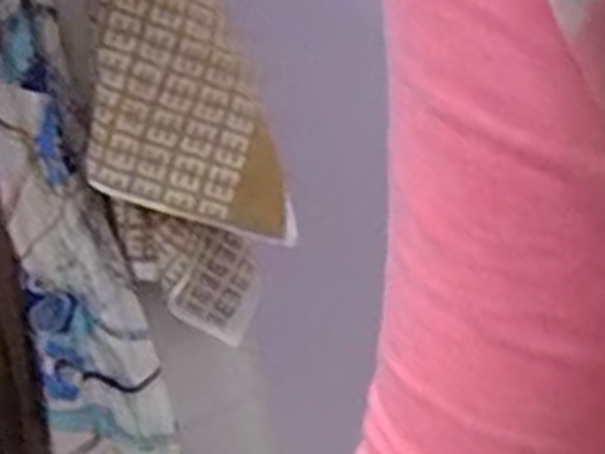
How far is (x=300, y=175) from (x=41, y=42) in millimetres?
296

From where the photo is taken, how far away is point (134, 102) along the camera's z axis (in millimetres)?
951

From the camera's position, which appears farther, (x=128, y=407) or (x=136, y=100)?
(x=128, y=407)

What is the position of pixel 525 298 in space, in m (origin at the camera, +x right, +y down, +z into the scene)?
(0.060, 0.019, 0.279)

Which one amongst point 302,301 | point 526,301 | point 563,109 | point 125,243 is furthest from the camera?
point 302,301

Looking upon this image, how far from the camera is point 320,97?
1.113 meters

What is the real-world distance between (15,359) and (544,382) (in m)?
0.881

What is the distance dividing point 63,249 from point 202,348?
192 millimetres

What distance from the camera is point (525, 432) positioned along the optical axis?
29.7 centimetres

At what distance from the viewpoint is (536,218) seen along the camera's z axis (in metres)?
0.264

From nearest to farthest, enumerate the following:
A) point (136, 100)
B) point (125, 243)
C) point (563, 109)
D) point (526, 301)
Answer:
point (563, 109) → point (526, 301) → point (136, 100) → point (125, 243)

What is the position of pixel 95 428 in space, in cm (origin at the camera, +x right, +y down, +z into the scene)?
(-22.0, 21.5, 112.6)

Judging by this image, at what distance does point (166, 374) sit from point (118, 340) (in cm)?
7.1

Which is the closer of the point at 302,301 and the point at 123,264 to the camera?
the point at 123,264

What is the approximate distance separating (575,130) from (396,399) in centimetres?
12.3

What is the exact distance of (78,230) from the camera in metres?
1.022

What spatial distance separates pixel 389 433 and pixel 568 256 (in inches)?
4.08

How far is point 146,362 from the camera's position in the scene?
1089 mm

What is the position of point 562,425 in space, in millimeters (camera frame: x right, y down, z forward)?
(75, 57, 300)

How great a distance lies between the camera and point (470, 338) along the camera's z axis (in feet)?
0.956

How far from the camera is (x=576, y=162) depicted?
249mm

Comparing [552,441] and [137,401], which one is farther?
[137,401]

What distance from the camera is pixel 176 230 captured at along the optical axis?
3.386ft
